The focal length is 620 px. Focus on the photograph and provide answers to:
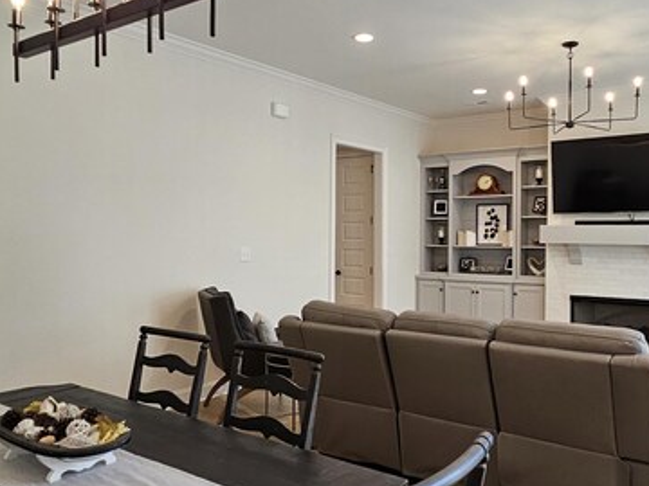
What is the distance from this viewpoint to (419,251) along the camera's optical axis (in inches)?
298

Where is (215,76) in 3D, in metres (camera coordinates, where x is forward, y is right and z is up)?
(5.06, -0.87, 1.35)

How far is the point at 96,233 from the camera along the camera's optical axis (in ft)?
14.0

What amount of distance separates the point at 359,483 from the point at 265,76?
4.45m

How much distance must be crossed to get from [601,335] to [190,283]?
10.6ft

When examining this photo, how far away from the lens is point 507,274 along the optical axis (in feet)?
23.3

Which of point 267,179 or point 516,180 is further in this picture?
point 516,180

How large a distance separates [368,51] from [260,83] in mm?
1061

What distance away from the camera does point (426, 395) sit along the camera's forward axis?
9.69ft

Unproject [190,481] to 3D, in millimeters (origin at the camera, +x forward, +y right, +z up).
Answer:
(1610, -336, -605)

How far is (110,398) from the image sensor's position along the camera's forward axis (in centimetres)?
240

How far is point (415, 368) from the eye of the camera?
9.62ft

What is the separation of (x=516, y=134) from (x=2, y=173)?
5420 millimetres

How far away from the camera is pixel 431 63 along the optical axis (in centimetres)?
519

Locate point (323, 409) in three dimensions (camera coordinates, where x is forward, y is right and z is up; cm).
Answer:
(344, 0, -92)

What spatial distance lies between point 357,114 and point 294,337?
12.2 ft

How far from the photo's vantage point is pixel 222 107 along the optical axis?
5.12 metres

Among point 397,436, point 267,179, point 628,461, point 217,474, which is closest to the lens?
point 217,474

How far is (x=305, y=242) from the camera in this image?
589cm

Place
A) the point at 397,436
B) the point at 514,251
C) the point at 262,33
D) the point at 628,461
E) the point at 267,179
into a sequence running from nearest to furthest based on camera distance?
the point at 628,461
the point at 397,436
the point at 262,33
the point at 267,179
the point at 514,251

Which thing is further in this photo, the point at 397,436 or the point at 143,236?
the point at 143,236

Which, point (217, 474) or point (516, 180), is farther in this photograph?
point (516, 180)

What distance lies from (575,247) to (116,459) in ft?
18.2
